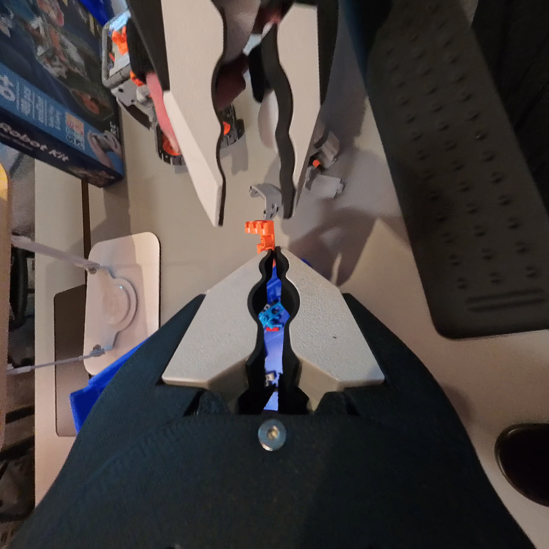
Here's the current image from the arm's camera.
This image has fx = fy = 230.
Find the distance between the spot at pixel column 433, row 242 and the camera.
Answer:
8.6 inches or so.
How far back from the lens is the spot at pixel column 142, row 374?
Answer:
2.6 inches, roughly.
How much farther than the spot at pixel column 306, row 281 is the spot at pixel column 251, row 164 from the camera?
Answer:
Close to 8.6 inches.
Depth to the spot at pixel column 422, row 308, please.
Answer:
Estimated at 9.1 inches.
Tell me: the spot at pixel column 500, row 277 or the spot at pixel column 30, row 443, which is nearer the camera?
Answer:
The spot at pixel column 500, row 277 is nearer the lens.
The spot at pixel column 422, row 308 and the spot at pixel column 306, row 281: distance?
Answer:
Just about 7.4 inches.
